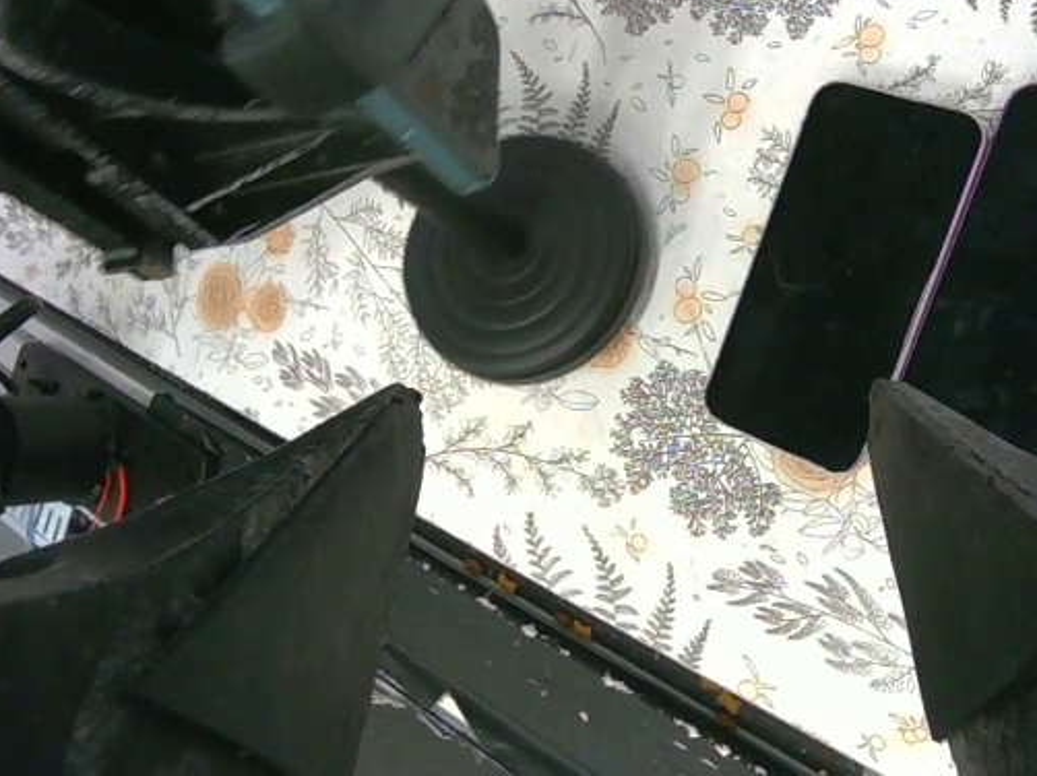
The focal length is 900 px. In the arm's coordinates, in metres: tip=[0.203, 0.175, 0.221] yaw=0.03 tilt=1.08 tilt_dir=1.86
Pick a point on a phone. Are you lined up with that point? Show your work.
Phone: pixel (881, 168)
Spot straight below the gripper: (902, 409)
Gap right in the image ≈ -0.001 m
Gap up in the image ≈ 0.092 m
Image right, in the arm's axes = (cos(yaw), sin(yaw)) = (cos(0.03), sin(0.03)) = (1.000, 0.030)
Image up, in the arm's axes = (-sin(yaw), cos(yaw)) = (-0.030, 1.000)
Move = gap right · image right + gap up · image up = -0.001 · (1.000, 0.030) + 0.092 · (-0.030, 1.000) = (-0.004, 0.092) m
New position = tip + move = (0.203, 0.175) + (-0.004, 0.092) = (0.199, 0.267) m
Distance to move = √((-0.004)² + 0.092²) = 0.092 m
Lined up (within 0.02 m)? 0.092 ≥ 0.02, so no
